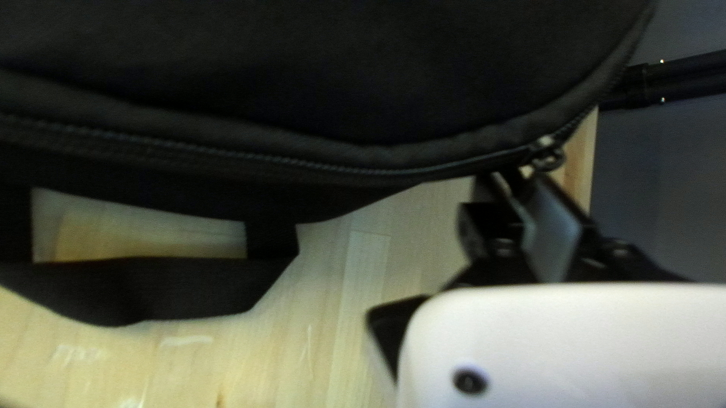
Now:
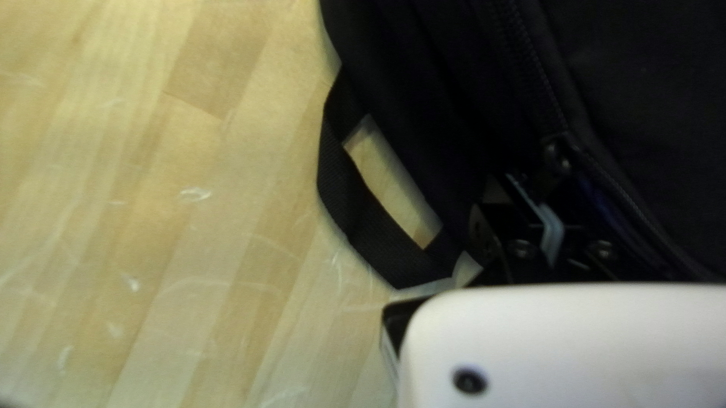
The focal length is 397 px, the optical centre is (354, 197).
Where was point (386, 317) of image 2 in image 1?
on the gripper
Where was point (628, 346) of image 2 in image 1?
on the gripper
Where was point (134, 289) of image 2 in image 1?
out of view
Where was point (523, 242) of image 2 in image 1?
on the gripper
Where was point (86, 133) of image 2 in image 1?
out of view
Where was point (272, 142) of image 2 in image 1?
out of view
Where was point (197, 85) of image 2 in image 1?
out of view
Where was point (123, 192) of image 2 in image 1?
out of view
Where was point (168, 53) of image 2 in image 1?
out of view
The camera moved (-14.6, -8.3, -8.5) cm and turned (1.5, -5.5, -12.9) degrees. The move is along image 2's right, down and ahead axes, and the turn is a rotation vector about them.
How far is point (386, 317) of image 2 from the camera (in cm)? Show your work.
Same point in image 1: it moves with the camera, so can't triangulate
Estimated depth ≈ 10.8 cm
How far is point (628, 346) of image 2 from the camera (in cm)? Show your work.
Same point in image 1: it moves with the camera, so can't triangulate
Estimated depth ≈ 7.1 cm
